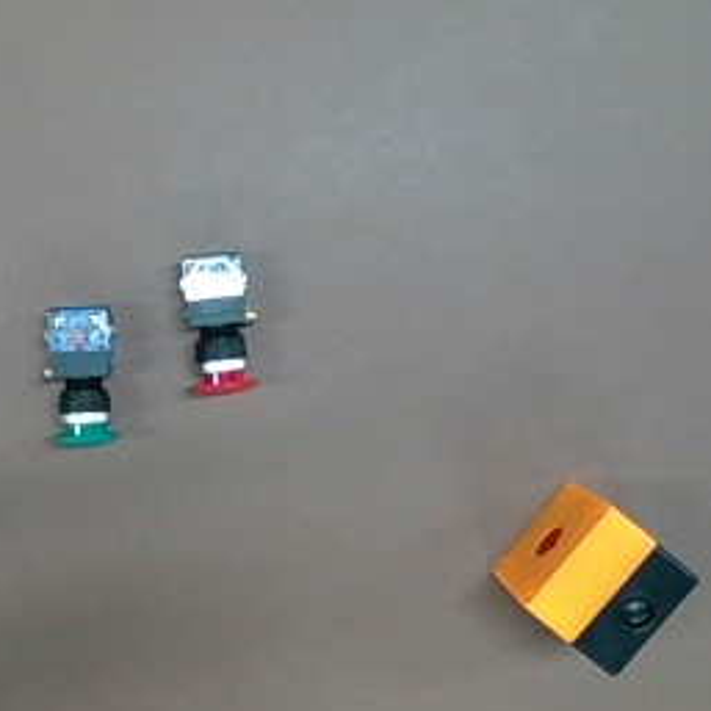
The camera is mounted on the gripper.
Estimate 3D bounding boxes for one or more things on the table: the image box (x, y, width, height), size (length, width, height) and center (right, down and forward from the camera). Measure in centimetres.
1. orange and black block: [492, 481, 205, 194], [7.5, 7.2, 7.2], [12.9, 12.2, 62.3] cm

